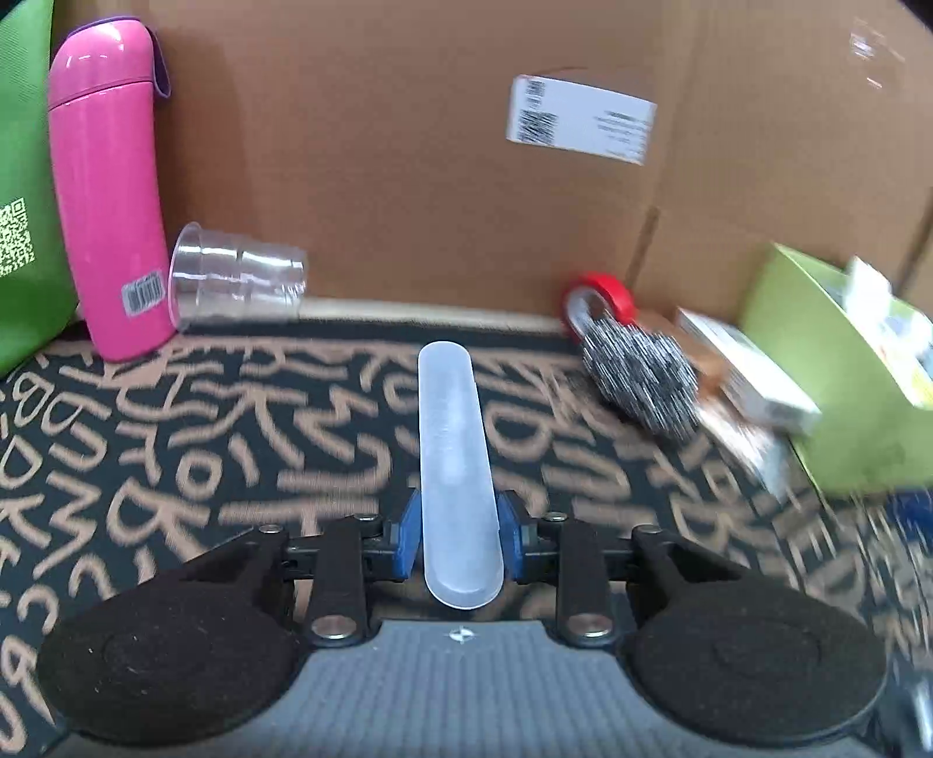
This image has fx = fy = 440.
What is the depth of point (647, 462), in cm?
20.1
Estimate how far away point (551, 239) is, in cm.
24.9
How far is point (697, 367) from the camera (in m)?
0.212
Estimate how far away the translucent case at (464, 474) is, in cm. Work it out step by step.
True size ≈ 2.5 cm
Endpoints: (420, 478), (491, 473)
Size in the image = √((491 − 420)² + (478 − 473)²) = 71 px
Depth = focal length × true size ÷ size in the image = 440 × 2.5 ÷ 71 = 15.5 cm
